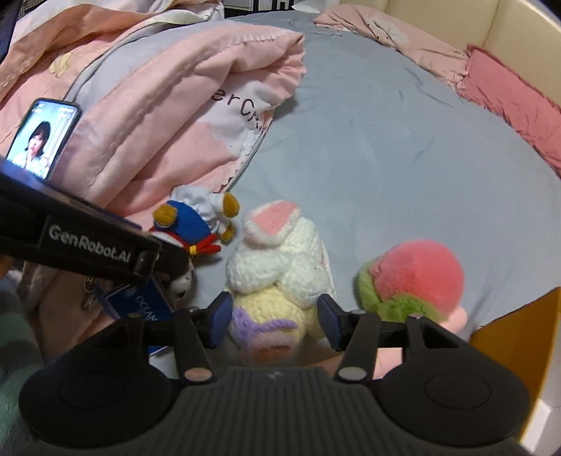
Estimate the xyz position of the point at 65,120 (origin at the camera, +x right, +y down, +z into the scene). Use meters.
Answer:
(-0.192, -0.107, 0.166)

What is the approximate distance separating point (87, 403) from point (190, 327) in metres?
0.045

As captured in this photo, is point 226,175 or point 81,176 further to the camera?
point 226,175

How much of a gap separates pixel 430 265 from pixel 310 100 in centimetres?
34.5

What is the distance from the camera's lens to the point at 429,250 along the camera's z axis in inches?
7.08

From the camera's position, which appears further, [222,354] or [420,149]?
[420,149]

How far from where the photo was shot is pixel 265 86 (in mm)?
289

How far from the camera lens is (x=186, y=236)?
0.187 m

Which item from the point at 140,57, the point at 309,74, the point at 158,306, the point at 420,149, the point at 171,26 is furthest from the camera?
the point at 309,74

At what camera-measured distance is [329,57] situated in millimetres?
543

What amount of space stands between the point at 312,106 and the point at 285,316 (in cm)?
36.7

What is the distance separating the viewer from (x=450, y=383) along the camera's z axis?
4.6 centimetres

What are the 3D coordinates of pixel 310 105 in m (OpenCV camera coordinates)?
(0.057, -0.213, 0.389)

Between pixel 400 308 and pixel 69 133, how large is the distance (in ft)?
1.008

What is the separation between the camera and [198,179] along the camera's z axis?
0.261 metres

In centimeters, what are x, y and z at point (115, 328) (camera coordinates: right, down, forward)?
(-5.3, 3.0, 7.2)

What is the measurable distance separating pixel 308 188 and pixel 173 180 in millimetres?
146

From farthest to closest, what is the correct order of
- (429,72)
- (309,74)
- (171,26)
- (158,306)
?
(429,72)
(309,74)
(171,26)
(158,306)

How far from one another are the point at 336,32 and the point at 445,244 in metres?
0.887

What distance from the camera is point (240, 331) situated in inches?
5.25

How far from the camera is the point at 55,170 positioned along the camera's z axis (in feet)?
0.518

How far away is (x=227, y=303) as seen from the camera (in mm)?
120

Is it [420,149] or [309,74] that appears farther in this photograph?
[309,74]
